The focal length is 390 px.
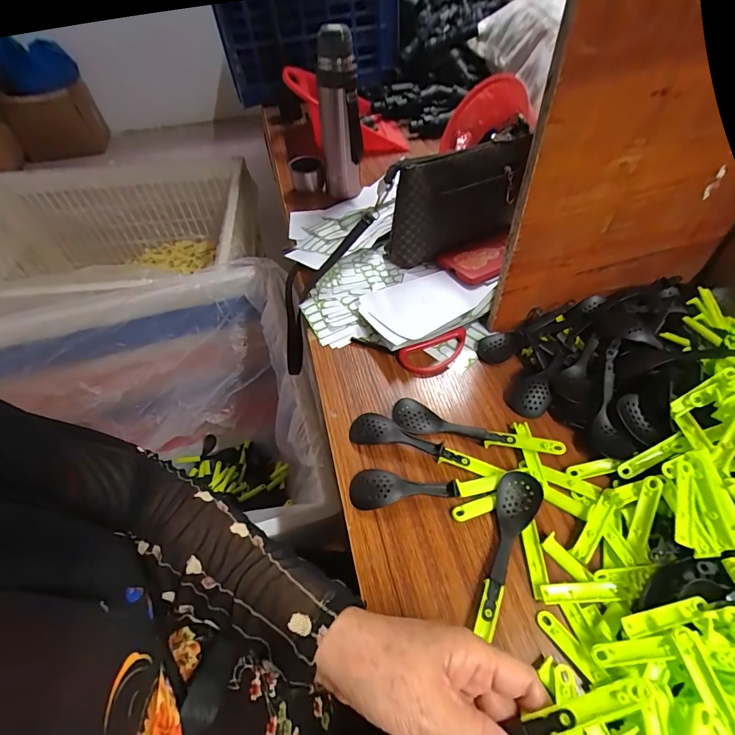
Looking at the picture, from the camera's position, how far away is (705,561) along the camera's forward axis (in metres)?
0.319

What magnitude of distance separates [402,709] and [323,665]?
0.167 ft

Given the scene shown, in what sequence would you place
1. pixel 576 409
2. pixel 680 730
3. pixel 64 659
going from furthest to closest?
pixel 576 409 > pixel 680 730 > pixel 64 659

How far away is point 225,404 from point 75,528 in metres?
0.793

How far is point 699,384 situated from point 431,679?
37.9cm

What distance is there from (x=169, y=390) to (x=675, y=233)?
1.063 m

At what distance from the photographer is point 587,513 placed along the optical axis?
367mm

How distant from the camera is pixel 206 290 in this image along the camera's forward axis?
0.936 meters

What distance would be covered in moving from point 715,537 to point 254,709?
399 millimetres

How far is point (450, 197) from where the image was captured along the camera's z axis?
1.770ft

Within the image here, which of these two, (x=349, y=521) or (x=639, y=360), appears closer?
(x=349, y=521)

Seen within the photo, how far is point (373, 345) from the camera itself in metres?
0.522

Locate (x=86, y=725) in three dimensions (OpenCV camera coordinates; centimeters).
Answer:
(-12.4, 15.8, 17.3)

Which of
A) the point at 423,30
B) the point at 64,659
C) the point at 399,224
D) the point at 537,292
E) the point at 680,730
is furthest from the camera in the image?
the point at 423,30

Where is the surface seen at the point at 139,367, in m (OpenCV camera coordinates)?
(-0.560, 0.001, 0.956)

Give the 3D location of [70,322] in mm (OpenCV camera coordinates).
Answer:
(-688, -105, 903)

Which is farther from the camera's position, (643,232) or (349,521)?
(643,232)

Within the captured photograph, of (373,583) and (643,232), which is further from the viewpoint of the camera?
(643,232)

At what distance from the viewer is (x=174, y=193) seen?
5.001 feet

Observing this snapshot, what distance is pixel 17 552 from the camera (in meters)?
0.175

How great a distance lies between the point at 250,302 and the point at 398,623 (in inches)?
32.46

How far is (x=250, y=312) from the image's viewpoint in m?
0.977

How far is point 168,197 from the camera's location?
148.4 centimetres
